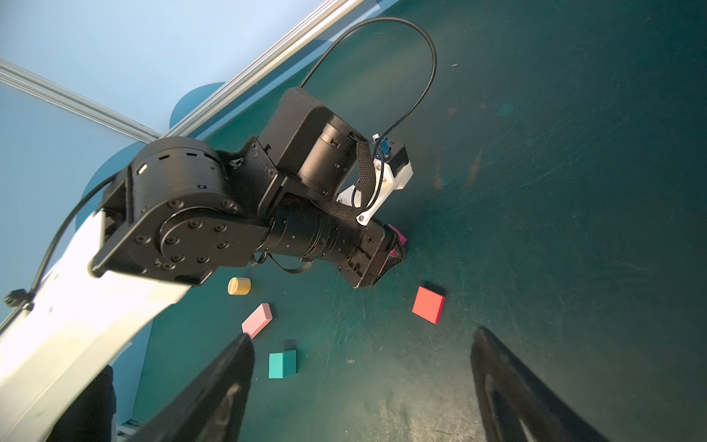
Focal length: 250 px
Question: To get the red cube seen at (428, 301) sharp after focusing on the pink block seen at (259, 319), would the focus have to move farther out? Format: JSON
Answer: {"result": "no"}

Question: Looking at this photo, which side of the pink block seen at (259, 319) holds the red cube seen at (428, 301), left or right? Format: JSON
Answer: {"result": "right"}

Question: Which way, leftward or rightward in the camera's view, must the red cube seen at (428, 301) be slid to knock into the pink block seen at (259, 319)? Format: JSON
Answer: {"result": "leftward"}

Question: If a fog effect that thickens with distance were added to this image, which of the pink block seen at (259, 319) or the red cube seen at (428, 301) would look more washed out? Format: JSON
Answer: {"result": "the pink block"}

